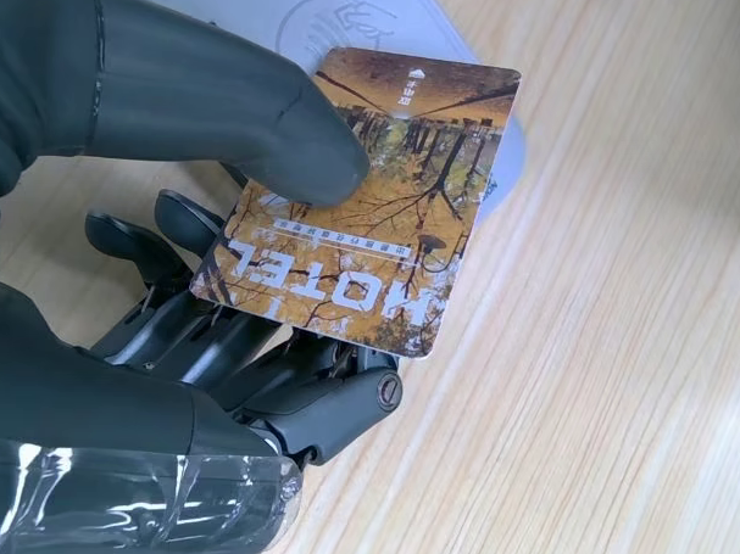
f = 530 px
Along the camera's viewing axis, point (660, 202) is twenty-five centimetres out.
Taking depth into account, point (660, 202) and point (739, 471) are fourteen centimetres apart.
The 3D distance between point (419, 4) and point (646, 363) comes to nineteen centimetres.
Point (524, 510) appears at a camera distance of twenty-two centimetres.
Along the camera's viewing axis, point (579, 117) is twenty-four centimetres out.
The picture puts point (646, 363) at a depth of twenty-four centimetres.
